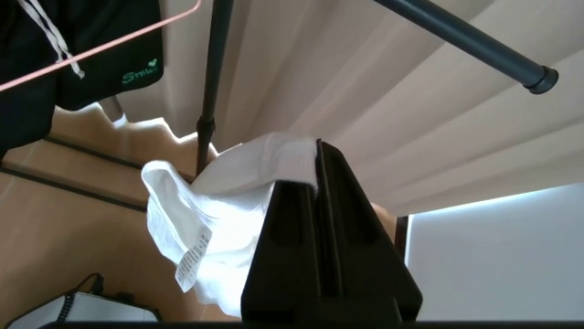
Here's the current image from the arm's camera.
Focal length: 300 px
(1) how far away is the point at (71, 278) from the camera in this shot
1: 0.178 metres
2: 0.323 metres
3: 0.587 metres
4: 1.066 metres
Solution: 4
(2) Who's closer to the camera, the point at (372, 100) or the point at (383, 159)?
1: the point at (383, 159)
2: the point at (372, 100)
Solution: 2
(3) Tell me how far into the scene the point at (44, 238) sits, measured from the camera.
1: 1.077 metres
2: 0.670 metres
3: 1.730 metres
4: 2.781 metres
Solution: 1
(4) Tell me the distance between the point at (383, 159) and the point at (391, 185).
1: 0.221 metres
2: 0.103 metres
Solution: 1
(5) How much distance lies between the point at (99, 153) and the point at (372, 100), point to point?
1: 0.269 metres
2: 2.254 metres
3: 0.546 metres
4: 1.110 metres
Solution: 4
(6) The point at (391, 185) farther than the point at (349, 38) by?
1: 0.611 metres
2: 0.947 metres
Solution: 1
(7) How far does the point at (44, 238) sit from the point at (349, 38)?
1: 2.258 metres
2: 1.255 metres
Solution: 2
